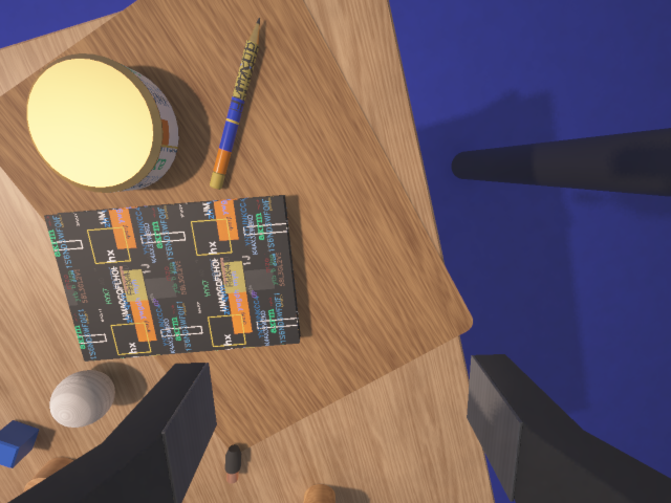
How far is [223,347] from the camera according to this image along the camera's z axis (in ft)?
0.928

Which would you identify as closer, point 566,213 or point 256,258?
point 256,258

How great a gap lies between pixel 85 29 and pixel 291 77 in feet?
0.473

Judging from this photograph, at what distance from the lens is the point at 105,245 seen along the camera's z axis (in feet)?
0.856

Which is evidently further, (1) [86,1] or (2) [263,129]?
(1) [86,1]

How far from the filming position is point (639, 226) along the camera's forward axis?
48.53 inches

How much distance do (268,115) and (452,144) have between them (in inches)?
40.29

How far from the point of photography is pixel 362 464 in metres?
0.332

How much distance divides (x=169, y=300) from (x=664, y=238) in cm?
162.6

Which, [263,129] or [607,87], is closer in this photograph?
[263,129]

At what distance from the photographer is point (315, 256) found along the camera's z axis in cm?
28.2

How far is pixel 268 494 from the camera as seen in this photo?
1.106ft

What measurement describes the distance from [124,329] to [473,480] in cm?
34.8

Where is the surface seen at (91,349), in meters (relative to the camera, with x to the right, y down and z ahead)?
(-0.195, 0.078, 0.280)

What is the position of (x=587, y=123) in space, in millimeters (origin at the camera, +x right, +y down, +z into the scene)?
(825, -420, 1145)

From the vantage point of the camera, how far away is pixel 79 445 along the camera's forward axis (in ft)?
1.044

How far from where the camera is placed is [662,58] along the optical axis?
1.105 metres
